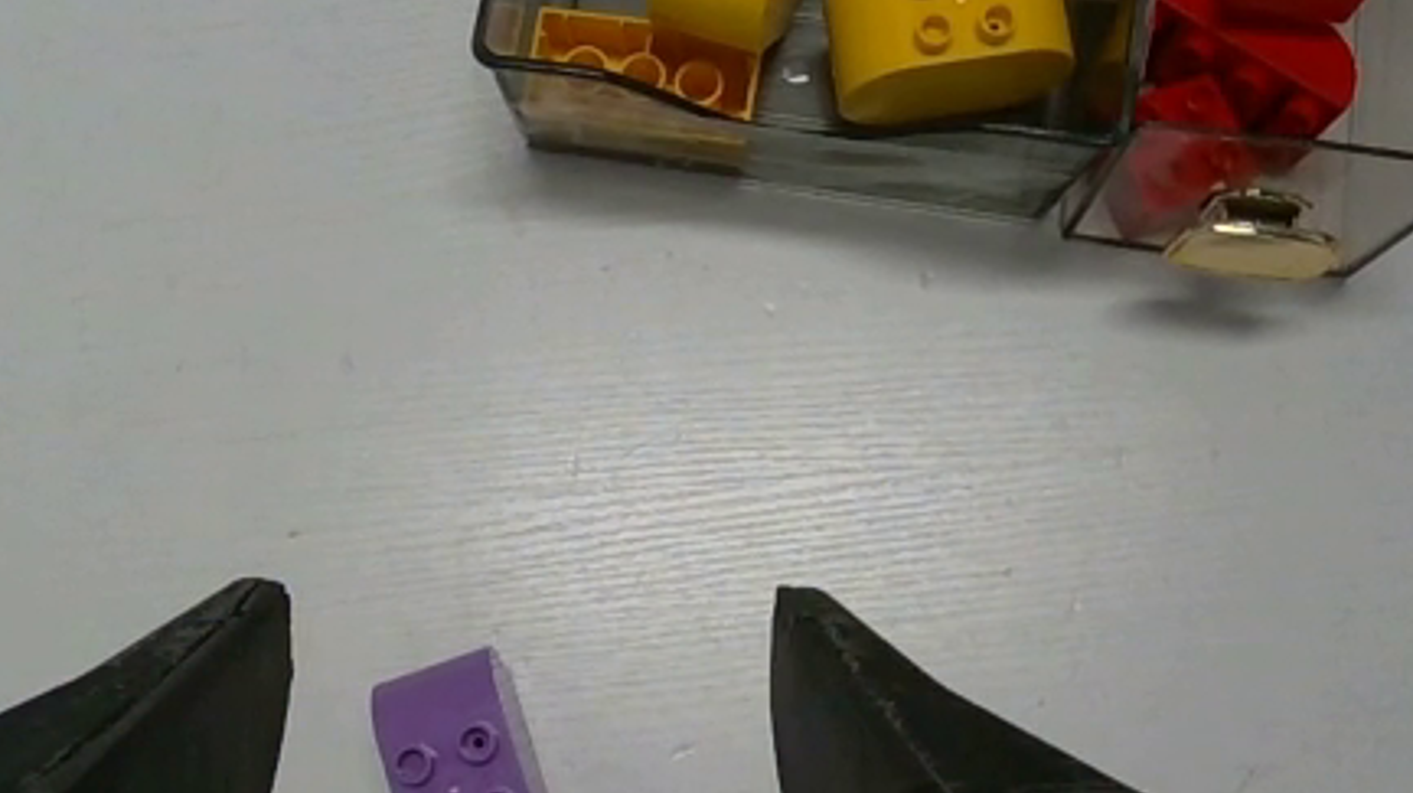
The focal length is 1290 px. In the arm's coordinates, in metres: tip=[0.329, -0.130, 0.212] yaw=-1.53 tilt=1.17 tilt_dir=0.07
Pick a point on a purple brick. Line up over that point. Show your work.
Purple brick: at (451, 739)
Spot straight below the gripper: (599, 744)
Offset right in the image ≈ -0.033 m
Offset up in the image ≈ -0.002 m
Image right, in the arm's axes = (cos(yaw), sin(yaw)) = (cos(-1.53), sin(-1.53)) = (0.041, -0.999)
Image up, in the arm's axes = (-sin(yaw), cos(yaw)) = (0.999, 0.041)
Move = offset right * image right + offset up * image up = -0.033 * (0.041, -0.999) + (-0.002) * (0.999, 0.041) = (-0.003, 0.033) m
Goal = tip + move = (0.329, -0.130) + (-0.003, 0.033) = (0.326, -0.097) m
Distance to move = sqrt((-0.003)^2 + 0.033^2) = 0.033 m
Lined up to begin with (within 0.02 m)? 0.033 >= 0.02, so no
